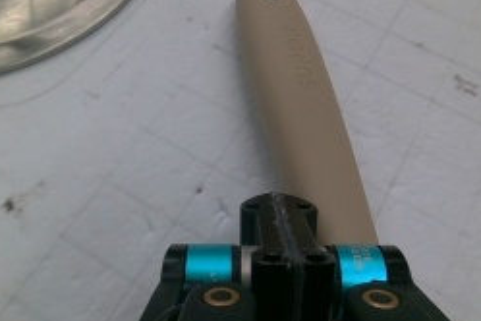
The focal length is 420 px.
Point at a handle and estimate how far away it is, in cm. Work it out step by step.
Pixel: (286, 70)
Opposite edges: (265, 125), (337, 101)
Apparent span = √((337 − 265)² + (125 − 101)²) = 76 px
Actual span ≈ 1.9 cm
Distance = focal length × actual span / apparent span = 420 × 1.9 / 76 = 10.5 cm
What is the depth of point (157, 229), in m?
0.12
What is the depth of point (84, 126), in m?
0.13
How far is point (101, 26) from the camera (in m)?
0.14
